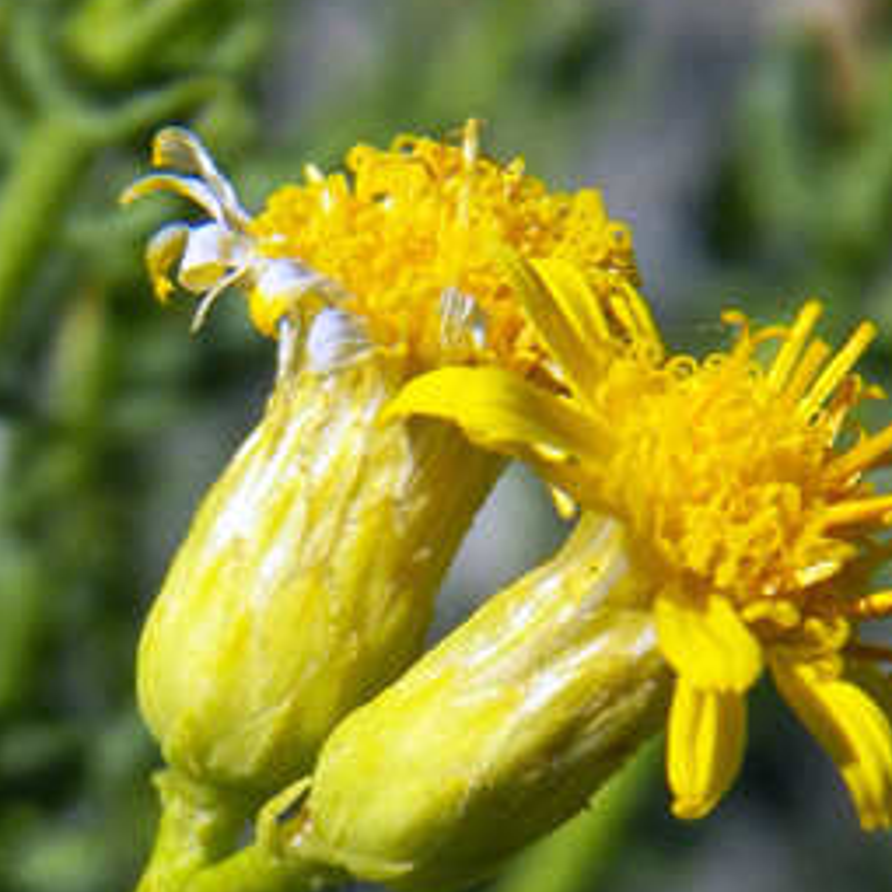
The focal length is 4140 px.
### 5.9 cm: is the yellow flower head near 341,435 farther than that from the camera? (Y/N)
Y

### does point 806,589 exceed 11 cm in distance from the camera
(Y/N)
N

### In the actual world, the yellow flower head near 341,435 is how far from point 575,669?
around 0.7 cm

